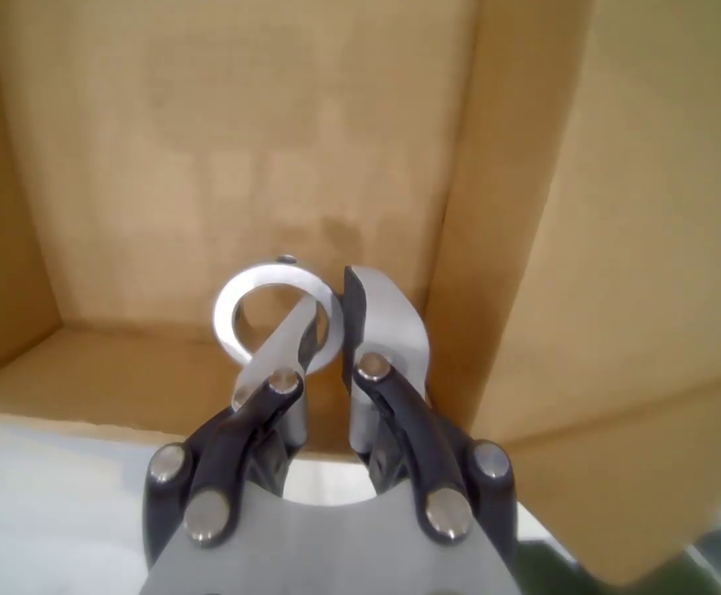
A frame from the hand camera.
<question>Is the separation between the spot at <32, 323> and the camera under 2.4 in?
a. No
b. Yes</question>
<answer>a. No</answer>
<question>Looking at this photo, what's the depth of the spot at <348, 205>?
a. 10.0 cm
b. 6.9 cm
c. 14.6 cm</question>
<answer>c. 14.6 cm</answer>
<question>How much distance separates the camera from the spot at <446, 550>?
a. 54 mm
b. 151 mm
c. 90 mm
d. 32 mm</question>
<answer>a. 54 mm</answer>
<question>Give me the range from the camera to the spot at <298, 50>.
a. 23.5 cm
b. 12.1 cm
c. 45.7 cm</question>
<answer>b. 12.1 cm</answer>
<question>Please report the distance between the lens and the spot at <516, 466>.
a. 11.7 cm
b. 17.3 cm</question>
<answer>a. 11.7 cm</answer>
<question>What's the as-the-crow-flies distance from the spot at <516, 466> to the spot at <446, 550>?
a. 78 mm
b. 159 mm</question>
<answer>a. 78 mm</answer>
